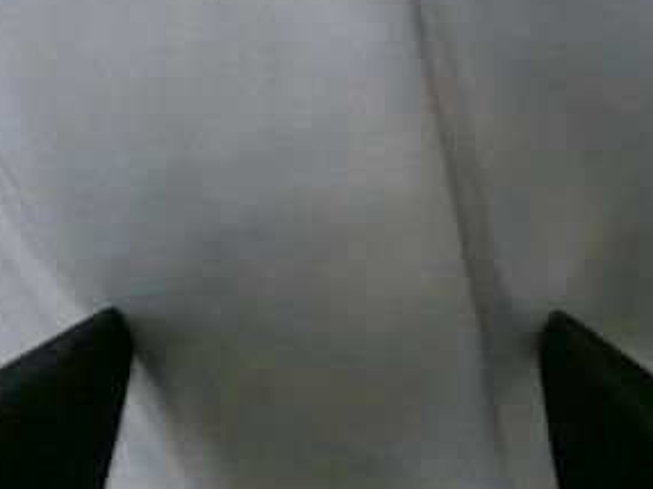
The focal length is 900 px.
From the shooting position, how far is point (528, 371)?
0.472 ft

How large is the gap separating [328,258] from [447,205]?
0.064ft

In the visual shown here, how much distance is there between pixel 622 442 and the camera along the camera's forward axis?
100mm

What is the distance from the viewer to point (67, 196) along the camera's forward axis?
142mm

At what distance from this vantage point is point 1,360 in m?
0.187

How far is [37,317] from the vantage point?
0.178 m

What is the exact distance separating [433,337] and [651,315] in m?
0.034

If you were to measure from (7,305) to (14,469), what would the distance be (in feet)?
0.261

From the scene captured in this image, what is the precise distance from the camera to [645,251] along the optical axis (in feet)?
0.429

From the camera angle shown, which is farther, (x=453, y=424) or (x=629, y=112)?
(x=453, y=424)

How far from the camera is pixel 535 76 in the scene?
12.1 centimetres

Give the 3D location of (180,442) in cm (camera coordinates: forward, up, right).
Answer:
(16.4, -3.6, -2.6)

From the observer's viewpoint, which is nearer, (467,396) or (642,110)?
(642,110)

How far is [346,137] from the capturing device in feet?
0.410

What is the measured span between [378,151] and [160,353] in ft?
0.178

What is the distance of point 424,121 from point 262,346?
47 millimetres

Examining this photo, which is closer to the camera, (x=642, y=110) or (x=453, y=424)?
(x=642, y=110)

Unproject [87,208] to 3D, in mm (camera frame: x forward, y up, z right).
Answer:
(142, 6, -37)

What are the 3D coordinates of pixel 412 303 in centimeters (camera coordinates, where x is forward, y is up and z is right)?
(13.6, -0.9, 1.3)

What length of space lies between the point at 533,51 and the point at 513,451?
0.228 ft

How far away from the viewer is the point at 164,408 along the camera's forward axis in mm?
160

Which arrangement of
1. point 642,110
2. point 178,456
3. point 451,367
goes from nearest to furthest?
1. point 642,110
2. point 451,367
3. point 178,456

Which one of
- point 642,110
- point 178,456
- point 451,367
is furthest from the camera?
point 178,456
